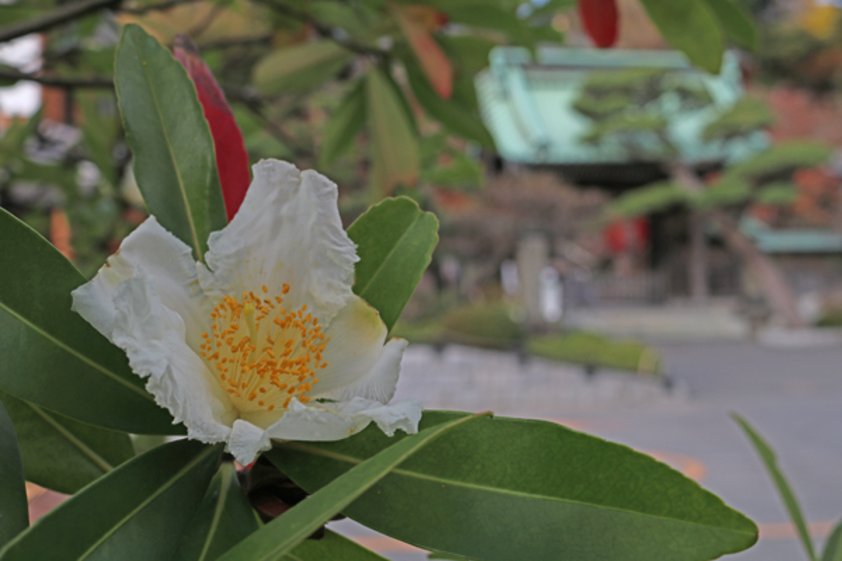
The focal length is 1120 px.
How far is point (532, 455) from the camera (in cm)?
27.5
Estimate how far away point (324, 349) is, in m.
0.316
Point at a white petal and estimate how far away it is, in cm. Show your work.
Position in the image: (324, 424)
Edge pixels: (229, 441), (423, 408)
Size in pixels = sqrt((423 - 229)**2 + (441 - 408)**2) = 197 px
Physical size ~ 4.8 cm
Distance from the camera = focal length * physical size / size in pixels = 1120 * 4.8 / 197 = 27.3 cm
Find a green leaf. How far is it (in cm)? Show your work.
Position in the image: (167, 139)
Edge pixels: (131, 24), (201, 260)
Size in pixels = sqrt((201 - 131)**2 + (260 - 24)**2) = 246 px
Physical size ~ 6.9 cm
Distance from the camera = focal length * physical size / size in pixels = 1120 * 6.9 / 246 = 31.4 cm
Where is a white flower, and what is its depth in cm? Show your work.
Position in the image: (256, 323)
Edge pixels: (110, 258), (418, 401)
Size in pixels = sqrt((418 - 110)**2 + (401 - 258)**2) = 340 px
Physical size ~ 9.3 cm
Distance from the camera = focal length * physical size / size in pixels = 1120 * 9.3 / 340 = 30.6 cm
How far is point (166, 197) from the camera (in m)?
0.310
